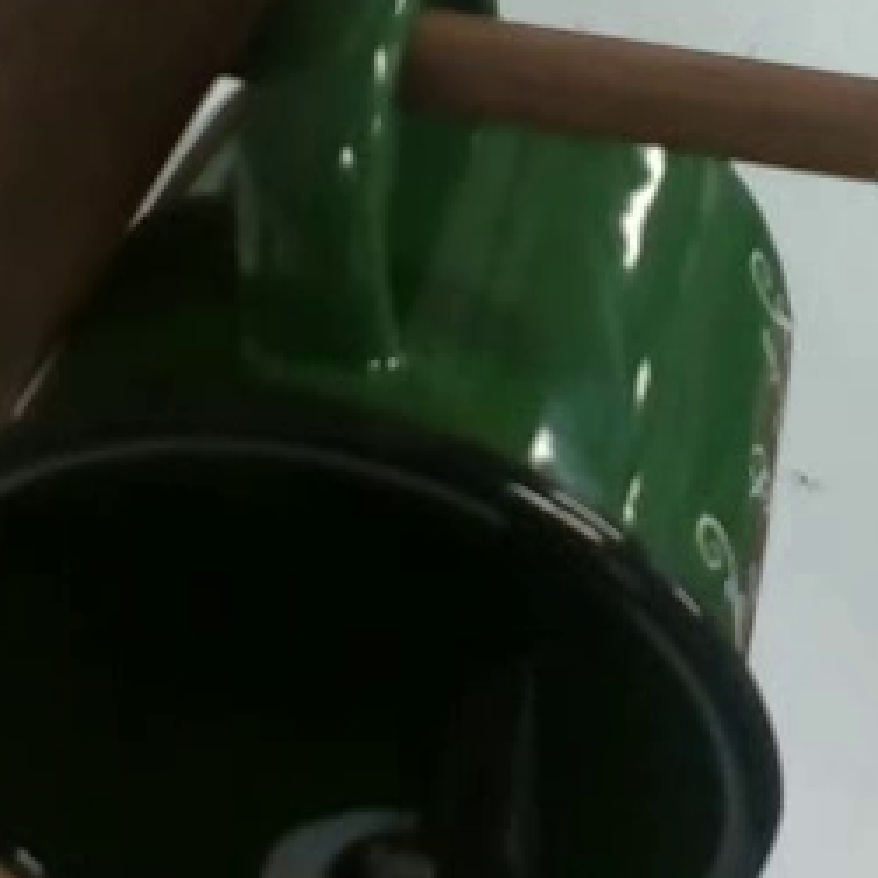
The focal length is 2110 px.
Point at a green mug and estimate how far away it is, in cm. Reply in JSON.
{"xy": [435, 519], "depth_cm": 20.2}
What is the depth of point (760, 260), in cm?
24.2
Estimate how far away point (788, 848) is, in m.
0.51
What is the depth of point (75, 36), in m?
0.18
